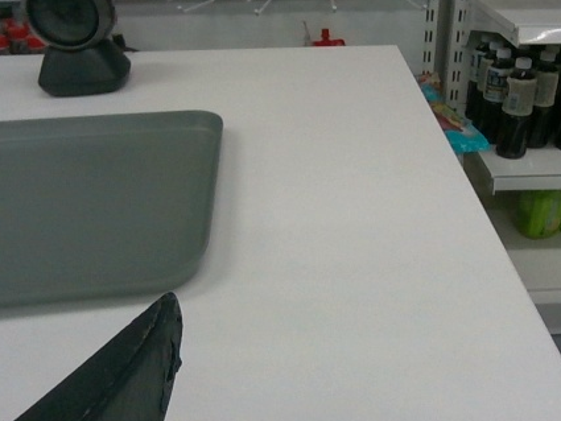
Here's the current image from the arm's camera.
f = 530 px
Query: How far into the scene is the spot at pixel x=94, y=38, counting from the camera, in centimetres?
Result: Approximately 63.4 centimetres.
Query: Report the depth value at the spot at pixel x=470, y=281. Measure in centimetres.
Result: Approximately 32.7 centimetres.
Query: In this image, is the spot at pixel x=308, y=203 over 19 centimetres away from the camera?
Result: Yep.
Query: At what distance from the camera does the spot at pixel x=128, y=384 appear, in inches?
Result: Approximately 3.2 inches.
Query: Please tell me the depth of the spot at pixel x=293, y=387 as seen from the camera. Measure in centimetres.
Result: Approximately 27.2 centimetres.
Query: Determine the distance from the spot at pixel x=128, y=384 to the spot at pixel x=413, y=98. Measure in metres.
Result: Approximately 0.566 metres.
